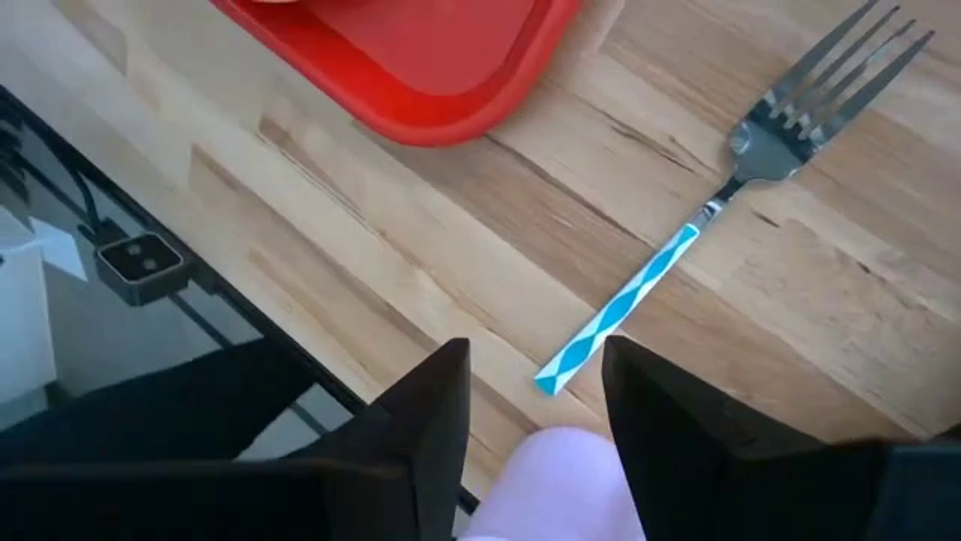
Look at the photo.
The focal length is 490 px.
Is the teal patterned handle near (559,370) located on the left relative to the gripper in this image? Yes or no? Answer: No
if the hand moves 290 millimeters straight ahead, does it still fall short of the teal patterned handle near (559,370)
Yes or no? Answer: No
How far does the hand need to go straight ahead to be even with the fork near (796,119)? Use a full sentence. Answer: The gripper's remaining advance to be level with the fork near (796,119) is 9.2 centimeters.
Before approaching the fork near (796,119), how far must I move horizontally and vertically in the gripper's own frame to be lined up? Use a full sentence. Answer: Aligning the claw with the fork near (796,119) in gripper coordinates takes 10.3 centimeters right and 4.6 centimeters up.
